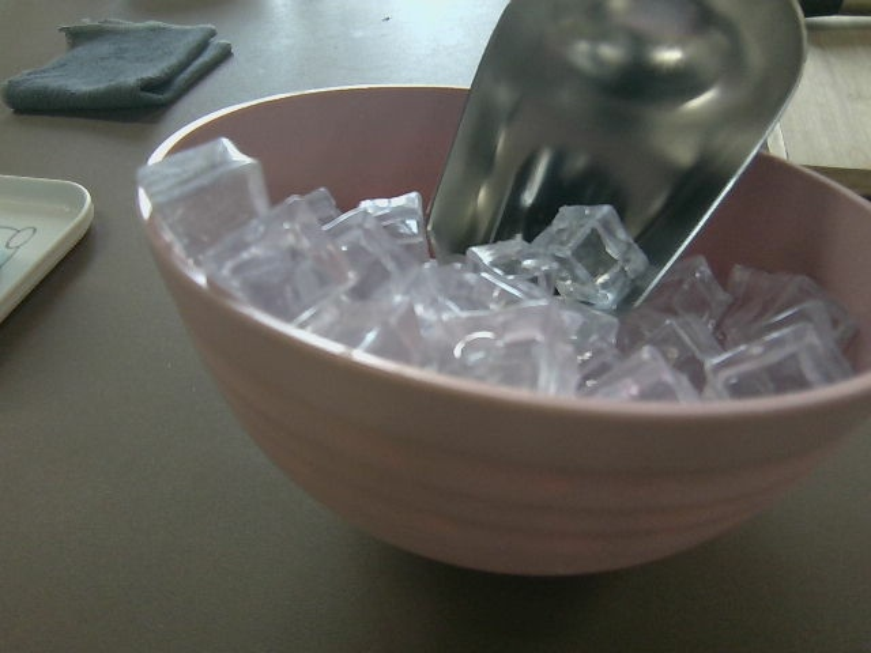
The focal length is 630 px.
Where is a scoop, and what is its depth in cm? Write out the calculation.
Pixel: (630, 105)
Endpoints: (471, 90), (746, 163)
Size in the image = √((746 - 471)² + (163 - 90)²) = 285 px
True size ≈ 9.8 cm
Depth = focal length × true size / size in the image = 630 × 9.8 / 285 = 21.7 cm
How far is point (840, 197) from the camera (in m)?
0.180
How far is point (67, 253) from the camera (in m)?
0.342
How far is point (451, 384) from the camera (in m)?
0.098
